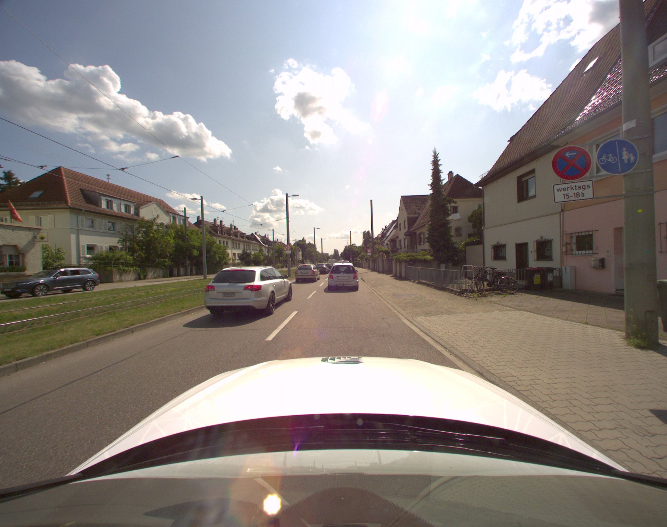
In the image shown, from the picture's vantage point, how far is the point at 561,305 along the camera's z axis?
721 cm

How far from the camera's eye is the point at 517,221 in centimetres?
1310

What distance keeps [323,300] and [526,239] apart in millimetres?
10611

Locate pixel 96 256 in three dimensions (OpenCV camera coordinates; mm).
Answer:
(-27505, -582, 28415)

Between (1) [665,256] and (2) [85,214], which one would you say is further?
(2) [85,214]

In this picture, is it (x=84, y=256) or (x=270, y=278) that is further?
(x=84, y=256)

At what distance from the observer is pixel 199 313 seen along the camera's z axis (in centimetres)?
783

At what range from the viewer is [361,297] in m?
10.9

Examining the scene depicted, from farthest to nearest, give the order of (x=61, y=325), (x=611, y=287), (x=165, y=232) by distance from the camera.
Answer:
1. (x=165, y=232)
2. (x=611, y=287)
3. (x=61, y=325)

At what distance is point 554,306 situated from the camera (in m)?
7.03

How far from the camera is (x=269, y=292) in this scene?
7.65 meters

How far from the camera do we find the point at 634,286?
4169 millimetres

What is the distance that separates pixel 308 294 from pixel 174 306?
18.9 feet

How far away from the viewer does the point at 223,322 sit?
6593 millimetres

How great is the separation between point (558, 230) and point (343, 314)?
10.1 m

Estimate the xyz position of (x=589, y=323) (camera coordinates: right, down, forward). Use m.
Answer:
(5.33, 1.29, 5.30)

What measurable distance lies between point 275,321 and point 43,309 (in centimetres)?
993

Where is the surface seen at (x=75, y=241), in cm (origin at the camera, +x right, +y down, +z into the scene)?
(-2914, -221, 2768)

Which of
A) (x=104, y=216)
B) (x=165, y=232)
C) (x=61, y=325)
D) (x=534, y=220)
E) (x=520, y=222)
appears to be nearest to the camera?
(x=61, y=325)

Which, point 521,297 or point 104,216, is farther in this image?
point 104,216

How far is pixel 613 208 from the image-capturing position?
8459 millimetres

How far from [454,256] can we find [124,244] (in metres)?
40.7

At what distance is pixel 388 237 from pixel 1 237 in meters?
51.5
